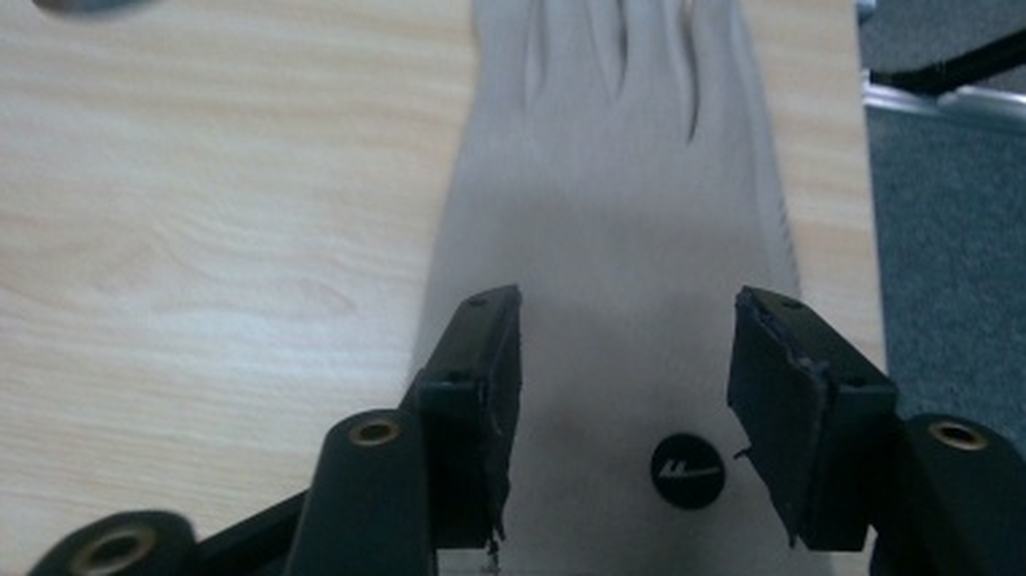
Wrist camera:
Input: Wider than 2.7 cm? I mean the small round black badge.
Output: Nope.
